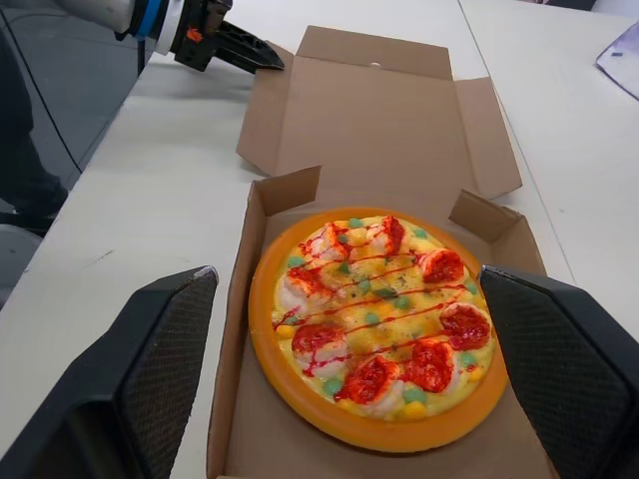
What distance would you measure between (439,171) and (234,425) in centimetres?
26.8

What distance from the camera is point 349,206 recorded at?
31.5 cm

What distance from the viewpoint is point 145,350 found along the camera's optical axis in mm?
62

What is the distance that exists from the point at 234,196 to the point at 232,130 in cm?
8.1

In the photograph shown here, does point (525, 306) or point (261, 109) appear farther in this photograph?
point (261, 109)

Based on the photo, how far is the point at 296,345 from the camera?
0.225 metres

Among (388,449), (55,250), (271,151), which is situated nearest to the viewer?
(388,449)

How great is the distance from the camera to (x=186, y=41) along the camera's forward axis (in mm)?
356

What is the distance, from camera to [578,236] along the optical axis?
338mm

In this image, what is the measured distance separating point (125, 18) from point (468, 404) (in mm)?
397

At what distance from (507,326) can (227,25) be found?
1.256ft

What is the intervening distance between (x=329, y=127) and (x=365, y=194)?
0.286 feet

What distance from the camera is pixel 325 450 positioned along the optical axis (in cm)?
21.3

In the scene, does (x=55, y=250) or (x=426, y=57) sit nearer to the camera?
(x=55, y=250)

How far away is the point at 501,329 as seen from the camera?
92mm

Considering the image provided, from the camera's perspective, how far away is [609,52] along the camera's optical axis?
1.715ft

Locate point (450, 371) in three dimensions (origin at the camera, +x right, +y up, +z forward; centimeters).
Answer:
(7.4, -7.6, 22.2)

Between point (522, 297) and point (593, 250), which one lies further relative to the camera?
point (593, 250)

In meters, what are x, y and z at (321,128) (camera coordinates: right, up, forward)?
(0.000, 0.106, 0.370)

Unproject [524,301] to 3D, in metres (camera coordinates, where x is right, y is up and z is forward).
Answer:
(0.043, -0.013, 0.081)

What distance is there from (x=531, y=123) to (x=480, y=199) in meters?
0.206

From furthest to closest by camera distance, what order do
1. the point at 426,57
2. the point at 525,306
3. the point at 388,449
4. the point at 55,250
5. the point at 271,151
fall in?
the point at 426,57 → the point at 271,151 → the point at 55,250 → the point at 388,449 → the point at 525,306

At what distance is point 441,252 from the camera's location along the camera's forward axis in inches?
10.54
